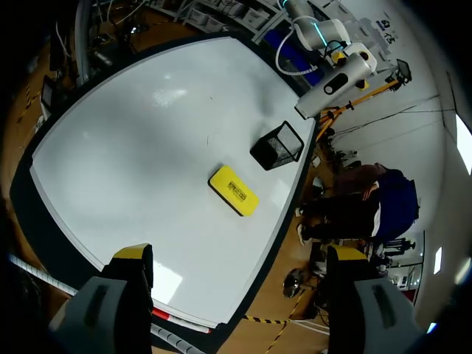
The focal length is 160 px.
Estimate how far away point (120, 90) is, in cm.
23.0
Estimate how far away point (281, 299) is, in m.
1.254
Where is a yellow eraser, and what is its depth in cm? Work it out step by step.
Location: (228, 186)
Edges: (215, 172), (253, 210)
Apparent size = sqrt((253 - 215)^2 + (210 - 172)^2) = 54 px
Physical size: about 11.0 cm
Distance = focal length * physical size / apparent size = 160 * 11.0 / 54 = 32.6 cm
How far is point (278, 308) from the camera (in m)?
1.212
